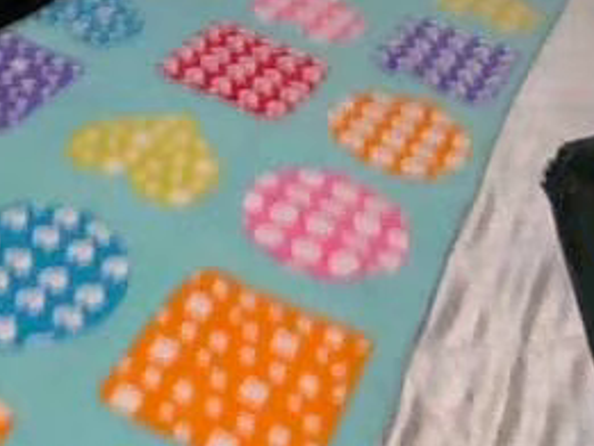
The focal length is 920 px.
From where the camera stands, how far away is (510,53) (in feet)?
3.25

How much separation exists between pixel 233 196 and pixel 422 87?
274 mm

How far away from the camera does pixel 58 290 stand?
592 millimetres

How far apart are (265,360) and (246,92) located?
30.8 cm

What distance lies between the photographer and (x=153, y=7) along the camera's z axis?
2.965ft

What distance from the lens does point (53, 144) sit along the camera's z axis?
0.70 metres

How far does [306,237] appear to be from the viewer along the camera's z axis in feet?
2.25

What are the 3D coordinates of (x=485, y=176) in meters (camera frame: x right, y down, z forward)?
(0.155, -0.041, 0.803)

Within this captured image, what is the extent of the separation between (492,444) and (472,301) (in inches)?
4.79

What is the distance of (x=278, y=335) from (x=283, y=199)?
0.463ft

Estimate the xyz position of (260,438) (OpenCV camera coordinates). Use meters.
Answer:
(-0.022, 0.119, 0.543)

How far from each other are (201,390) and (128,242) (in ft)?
0.43

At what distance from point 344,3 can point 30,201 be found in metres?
0.48

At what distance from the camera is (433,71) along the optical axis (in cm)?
92.2

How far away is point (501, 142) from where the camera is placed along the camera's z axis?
0.85 meters

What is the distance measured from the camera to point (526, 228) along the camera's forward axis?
759 millimetres

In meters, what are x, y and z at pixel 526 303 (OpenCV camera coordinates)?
(0.159, 0.054, 0.691)

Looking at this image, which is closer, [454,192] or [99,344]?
[99,344]

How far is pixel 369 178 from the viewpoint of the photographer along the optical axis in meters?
0.76

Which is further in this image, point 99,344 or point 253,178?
point 253,178
